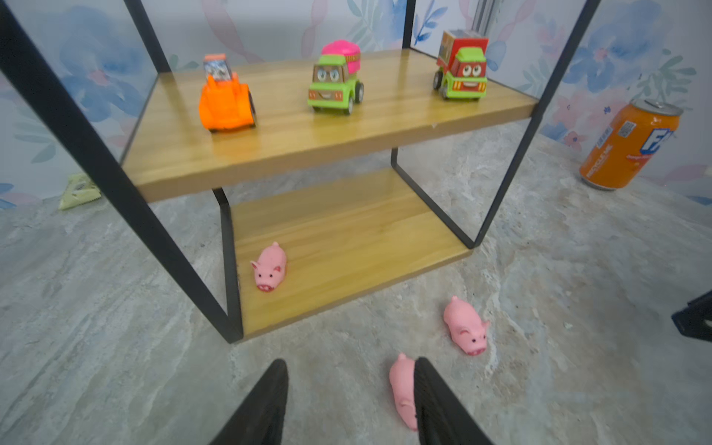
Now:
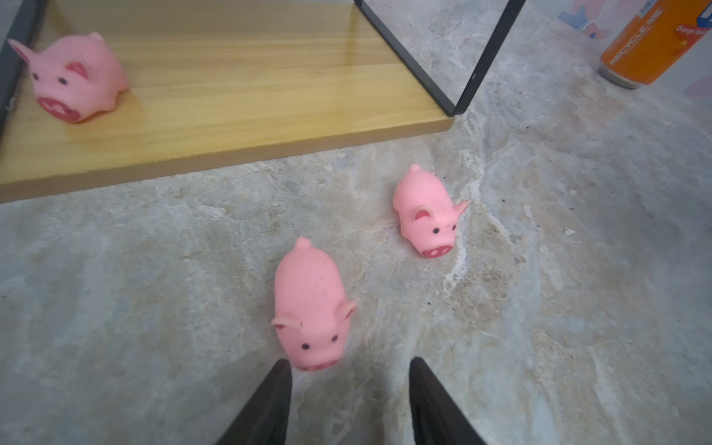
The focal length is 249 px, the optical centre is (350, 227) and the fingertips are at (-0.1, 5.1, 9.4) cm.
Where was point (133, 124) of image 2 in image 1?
[294, 287]
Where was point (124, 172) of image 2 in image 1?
[296, 318]
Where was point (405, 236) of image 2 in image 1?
[455, 341]
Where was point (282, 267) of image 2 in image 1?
[395, 372]
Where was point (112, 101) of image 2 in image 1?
[284, 276]
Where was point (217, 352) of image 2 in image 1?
[366, 422]
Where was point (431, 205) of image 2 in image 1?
[468, 325]
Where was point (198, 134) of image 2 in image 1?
[327, 288]
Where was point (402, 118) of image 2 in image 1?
[439, 255]
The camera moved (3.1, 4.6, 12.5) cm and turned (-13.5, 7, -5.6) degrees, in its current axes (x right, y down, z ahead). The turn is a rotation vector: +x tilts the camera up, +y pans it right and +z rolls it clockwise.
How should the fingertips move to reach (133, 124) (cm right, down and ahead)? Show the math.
In image 1: (294, 287)
Lens distortion: small
With the camera's turn undone = (294, 287) rotated by (13.5, -7, 5.6) degrees = (260, 221)
Parallax in x = 260 - 133 = 127 px
Pixels from centre = 260 - 350 = -90 px
Depth = (focal length * move right - pixels from centre * move ahead) / parallax = (249 * 3.1 - (-90) * 12.5) / 127 = (771.9 - (-1125)) / 127 = 1896.9 / 127 = 14.9 cm
Right of the camera ~ -13.0 cm
Down from the camera ~ -5.8 cm
From the fingertips = (right, down, depth) - fingertips = (-13.0, -5.8, 14.9) - (-0.1, 5.1, 9.4) = (-12.9, -10.9, 5.5) cm
Would closing now pinch that exact spot? no
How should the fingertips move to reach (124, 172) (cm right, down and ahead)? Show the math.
In image 1: (296, 318)
Lens distortion: small
With the camera's turn undone = (296, 318) rotated by (13.5, -7, 5.6) degrees = (261, 251)
Parallax in x = 261 - 124 = 137 px
Pixels from centre = 261 - 350 = -89 px
Depth = (focal length * move right - pixels from centre * move ahead) / parallax = (249 * 3.1 - (-89) * 12.5) / 137 = (771.9 - (-1112.5)) / 137 = 1884.4 / 137 = 13.8 cm
Right of the camera ~ -12.5 cm
Down from the camera ~ -2.8 cm
From the fingertips = (right, down, depth) - fingertips = (-12.5, -2.8, 13.8) - (-0.1, 5.1, 9.4) = (-12.4, -7.9, 4.4) cm
Would closing now pinch that exact spot? no
